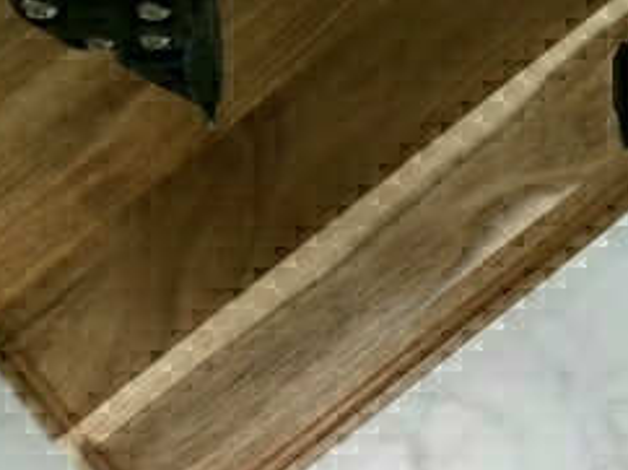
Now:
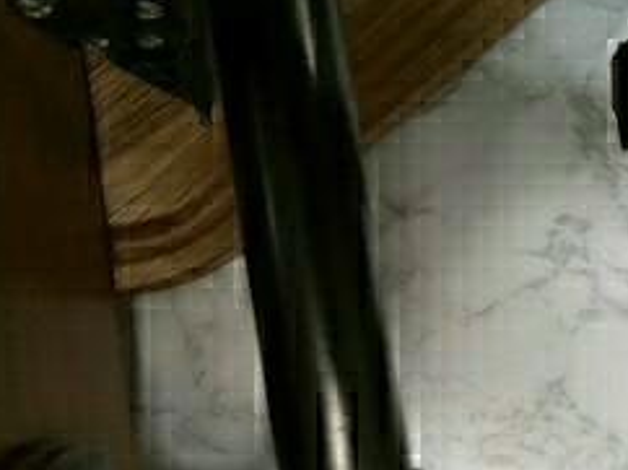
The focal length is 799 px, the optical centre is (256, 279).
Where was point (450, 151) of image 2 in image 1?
[349, 469]
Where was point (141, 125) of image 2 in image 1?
[198, 454]
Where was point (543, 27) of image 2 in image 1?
[396, 410]
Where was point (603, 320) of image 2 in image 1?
out of view
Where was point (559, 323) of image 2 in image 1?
out of view
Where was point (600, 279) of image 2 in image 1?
out of view
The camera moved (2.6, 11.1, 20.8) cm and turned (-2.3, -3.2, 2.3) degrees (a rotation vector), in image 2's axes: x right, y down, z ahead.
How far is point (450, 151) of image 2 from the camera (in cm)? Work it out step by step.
Match in image 1: (349, 469)
Lens distortion: small
With the camera's turn undone = (349, 469) rotated by (2.3, 3.2, -2.3) degrees = (401, 432)
Disparity in y = 432 - 151 = 281 px
Pixels from centre = 432 - 279 = 153 px
Depth = (focal length * move down - pixels from centre * move ahead) / disparity = (799 * 11.1 - 153 * 20.8) / 281 = (8868.9 - 3182.4) / 281 = 5686.5 / 281 = 20.2 cm
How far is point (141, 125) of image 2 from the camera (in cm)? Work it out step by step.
Match in image 1: (198, 454)
Lens distortion: small
With the camera's turn undone = (198, 454) rotated by (2.3, 3.2, -2.3) degrees = (249, 422)
Disparity in y = 422 - 125 = 297 px
Pixels from centre = 422 - 279 = 143 px
Depth = (focal length * move down - pixels from centre * move ahead) / disparity = (799 * 11.1 - 143 * 20.8) / 297 = (8868.9 - 2974.4) / 297 = 5894.5 / 297 = 19.8 cm
